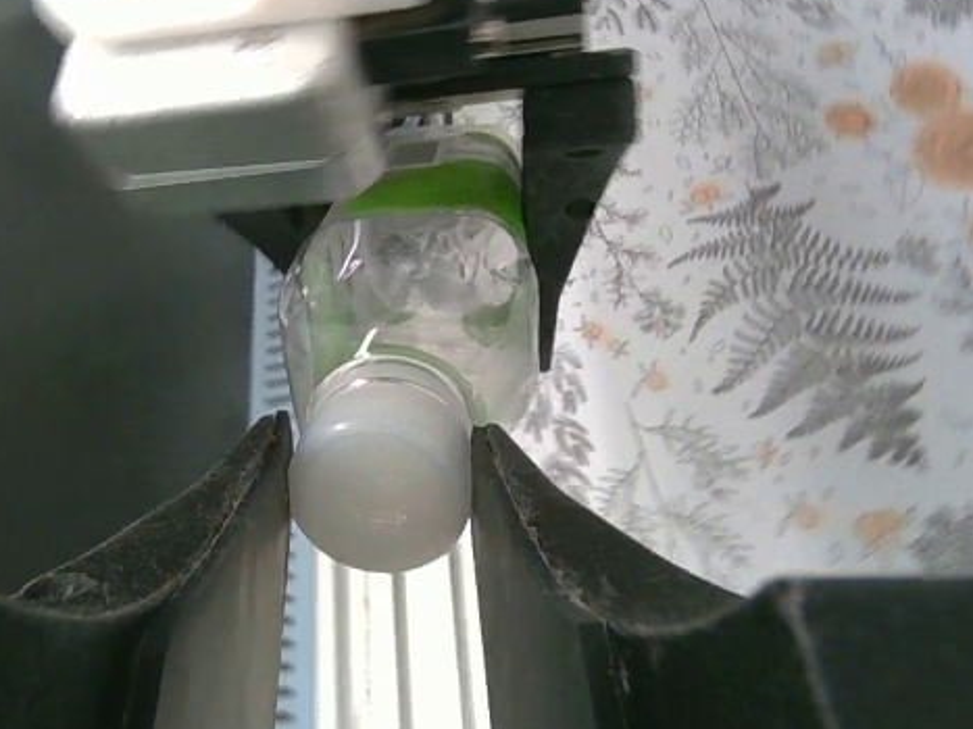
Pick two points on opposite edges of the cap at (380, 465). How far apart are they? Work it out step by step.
Actual size ≈ 3.8 cm
Opposite edges: (378, 571), (383, 359)
Apparent size = √((383 - 378)² + (571 - 359)²) = 212 px
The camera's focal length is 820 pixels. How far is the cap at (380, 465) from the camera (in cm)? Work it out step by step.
Distance from the camera = focal length × actual size / apparent size = 820 × 3.8 / 212 = 14.7 cm
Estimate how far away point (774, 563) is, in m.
0.349
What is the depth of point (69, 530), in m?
0.484
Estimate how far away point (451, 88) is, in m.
0.158
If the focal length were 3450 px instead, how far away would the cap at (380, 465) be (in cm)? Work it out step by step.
Distance from the camera = focal length × actual size / apparent size = 3450 × 3.8 / 212 = 61.8 cm
